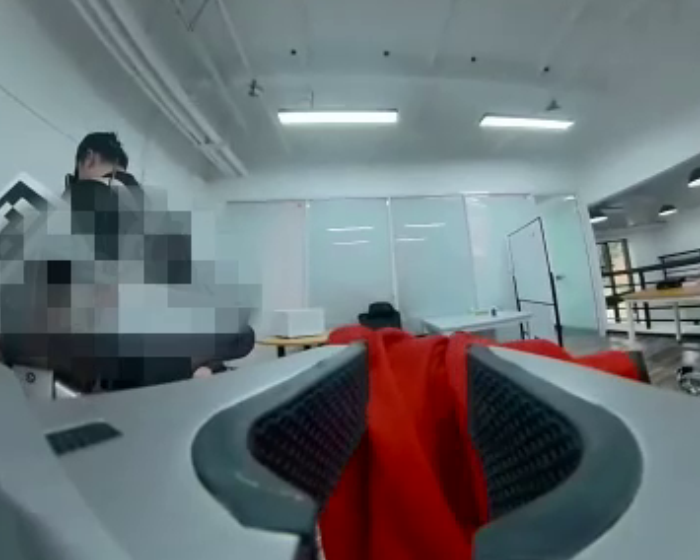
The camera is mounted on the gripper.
Query: Is the spot at x=582, y=16 more remote from the camera than the spot at x=470, y=241?
Result: No
Query: In terms of distance from the camera, does the spot at x=663, y=373 exceed the spot at x=353, y=135?
Result: No
Query: I'd like to know the distance between the spot at x=470, y=241 and the spot at x=353, y=135. Use m. Round it. Leave out the unit.
Result: 2.4
Query: How far from the camera would you say the spot at x=533, y=302 is (m)? Round it. Leave out the unit.
Result: 3.4
Query: In this photo, does the spot at x=200, y=103 lie less than 2 metres from the point the shot was taken from?
Result: No
Query: For this image, determine the depth of the spot at x=322, y=286. Use m. Round it. Leave out the unit.
Result: 4.1
